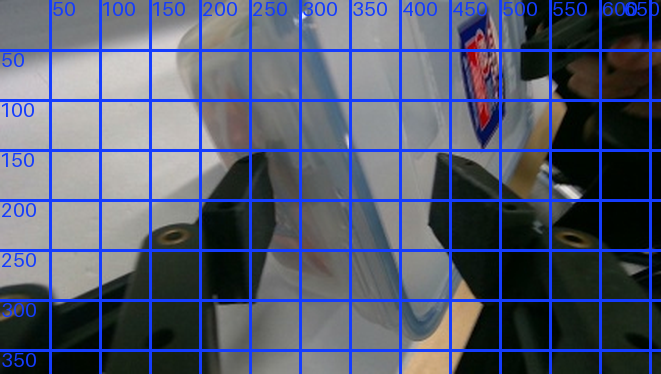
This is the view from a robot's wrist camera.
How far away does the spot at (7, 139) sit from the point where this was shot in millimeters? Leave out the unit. 137
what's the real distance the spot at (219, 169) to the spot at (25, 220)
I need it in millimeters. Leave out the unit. 76
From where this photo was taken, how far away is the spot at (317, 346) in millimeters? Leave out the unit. 145
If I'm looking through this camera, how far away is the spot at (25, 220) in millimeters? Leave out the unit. 125
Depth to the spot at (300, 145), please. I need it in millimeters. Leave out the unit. 93
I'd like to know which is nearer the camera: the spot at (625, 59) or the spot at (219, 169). spot at (219, 169)
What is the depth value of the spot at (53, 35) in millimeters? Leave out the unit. 171
